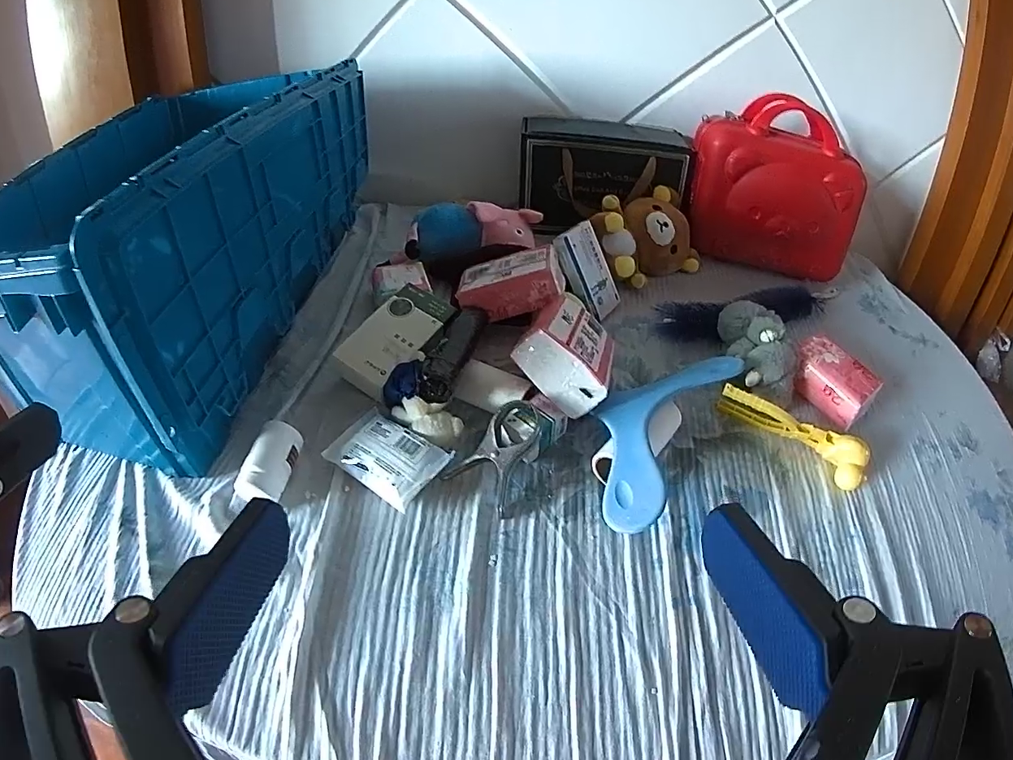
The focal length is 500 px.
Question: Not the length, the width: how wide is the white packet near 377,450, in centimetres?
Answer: 6.8

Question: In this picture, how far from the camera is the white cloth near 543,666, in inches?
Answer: 13.1

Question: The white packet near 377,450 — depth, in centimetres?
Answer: 45.4

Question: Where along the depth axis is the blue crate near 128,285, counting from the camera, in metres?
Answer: 0.271

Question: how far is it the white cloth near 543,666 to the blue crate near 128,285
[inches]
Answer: 16.1

